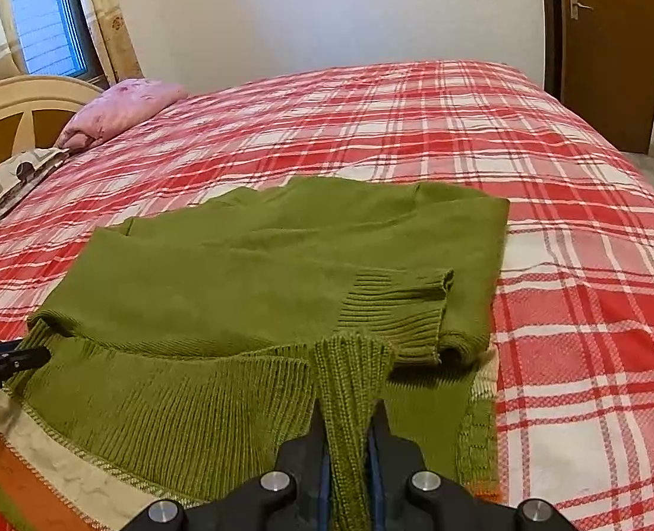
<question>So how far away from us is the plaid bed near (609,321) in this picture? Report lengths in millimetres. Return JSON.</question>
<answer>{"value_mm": 186}</answer>
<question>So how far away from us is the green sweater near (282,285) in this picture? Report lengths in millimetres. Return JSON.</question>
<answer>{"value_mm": 257}</answer>
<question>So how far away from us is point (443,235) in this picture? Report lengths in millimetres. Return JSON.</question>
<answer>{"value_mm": 262}</answer>
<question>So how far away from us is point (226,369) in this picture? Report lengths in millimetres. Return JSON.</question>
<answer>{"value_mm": 205}</answer>
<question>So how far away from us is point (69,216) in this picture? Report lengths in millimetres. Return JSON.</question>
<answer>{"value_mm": 592}</answer>
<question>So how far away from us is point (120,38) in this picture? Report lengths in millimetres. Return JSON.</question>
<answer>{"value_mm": 1581}</answer>
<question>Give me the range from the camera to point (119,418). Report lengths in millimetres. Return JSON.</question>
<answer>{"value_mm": 192}</answer>
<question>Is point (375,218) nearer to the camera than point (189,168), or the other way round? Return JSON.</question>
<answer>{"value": "point (375,218)"}</answer>
